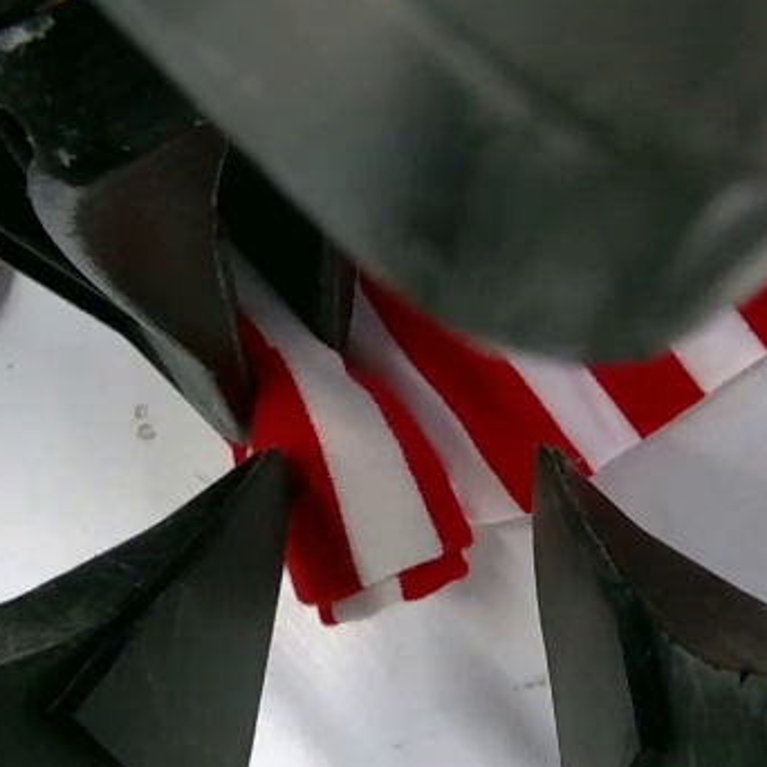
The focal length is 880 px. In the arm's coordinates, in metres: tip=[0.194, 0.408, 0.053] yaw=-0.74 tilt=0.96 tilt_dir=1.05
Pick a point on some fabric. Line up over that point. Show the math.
Fabric: at (409, 436)
Going straight down, the gripper lands at: (416, 470)
Gap right in the image ≈ -0.003 m
Gap up in the image ≈ 0.006 m
Image right, in the arm's axes = (cos(yaw), sin(yaw)) = (cos(-0.74), sin(-0.74)) = (0.738, -0.674)
Image up, in the arm's axes = (-sin(yaw), cos(yaw)) = (0.674, 0.738)
Move = gap right · image right + gap up · image up = -0.003 · (0.738, -0.674) + 0.006 · (0.674, 0.738) = (0.002, 0.006) m
New position = tip + move = (0.194, 0.408) + (0.002, 0.006) = (0.196, 0.414) m
Distance to move = √(0.002² + 0.006²) = 0.006 m
Lined up to begin with (within 0.02 m)? 0.006 < 0.02, so yes
